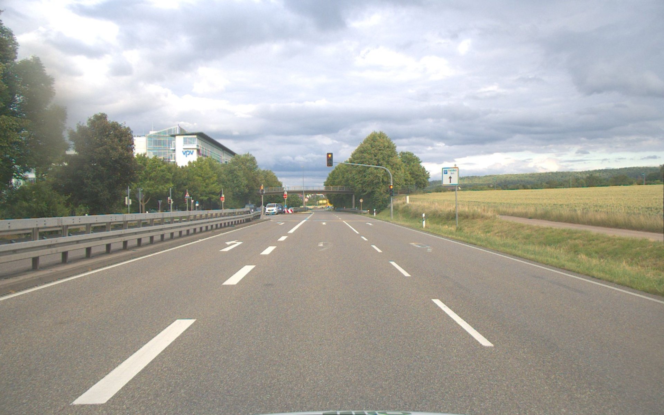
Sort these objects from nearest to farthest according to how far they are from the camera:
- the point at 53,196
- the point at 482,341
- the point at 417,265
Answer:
the point at 482,341, the point at 417,265, the point at 53,196

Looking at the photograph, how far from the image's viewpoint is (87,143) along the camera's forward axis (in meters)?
47.9

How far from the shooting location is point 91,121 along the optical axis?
46.7m

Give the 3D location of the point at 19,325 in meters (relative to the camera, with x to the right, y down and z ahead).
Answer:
(-3.99, 1.45, 7.01)

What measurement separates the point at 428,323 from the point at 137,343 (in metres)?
3.55

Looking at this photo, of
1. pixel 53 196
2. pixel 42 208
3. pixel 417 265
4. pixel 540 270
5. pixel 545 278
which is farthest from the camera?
pixel 53 196

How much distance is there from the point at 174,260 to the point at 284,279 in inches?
198

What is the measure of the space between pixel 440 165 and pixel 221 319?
2638 centimetres

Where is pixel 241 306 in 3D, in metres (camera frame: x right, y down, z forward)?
(-1.42, 1.44, 8.23)

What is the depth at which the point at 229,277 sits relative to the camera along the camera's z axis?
11.4 m

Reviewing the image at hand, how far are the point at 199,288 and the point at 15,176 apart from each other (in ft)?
93.6

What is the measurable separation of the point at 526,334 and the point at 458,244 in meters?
15.0

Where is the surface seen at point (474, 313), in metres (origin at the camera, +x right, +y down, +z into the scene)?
(1.93, 1.47, 7.86)

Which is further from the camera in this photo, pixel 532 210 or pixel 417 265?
pixel 532 210

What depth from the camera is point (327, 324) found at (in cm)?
696

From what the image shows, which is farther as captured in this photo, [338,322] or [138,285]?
[138,285]

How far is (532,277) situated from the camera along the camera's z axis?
1170cm

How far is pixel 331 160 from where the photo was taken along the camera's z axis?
57.1 meters

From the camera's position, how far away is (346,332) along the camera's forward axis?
6.63 meters

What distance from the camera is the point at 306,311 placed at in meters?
7.82

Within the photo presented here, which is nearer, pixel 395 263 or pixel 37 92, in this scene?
pixel 395 263

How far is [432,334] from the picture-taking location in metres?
6.54

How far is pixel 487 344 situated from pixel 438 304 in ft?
7.71
